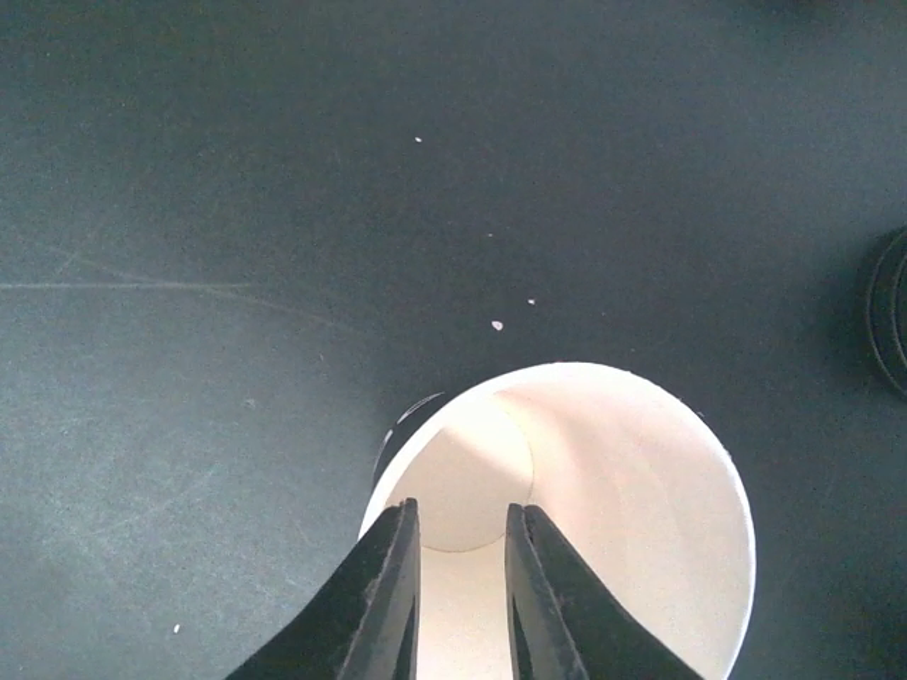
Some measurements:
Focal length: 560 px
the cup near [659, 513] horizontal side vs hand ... right
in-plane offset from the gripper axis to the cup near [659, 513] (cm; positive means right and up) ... 5.1, -3.0
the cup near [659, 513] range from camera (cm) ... 14.2
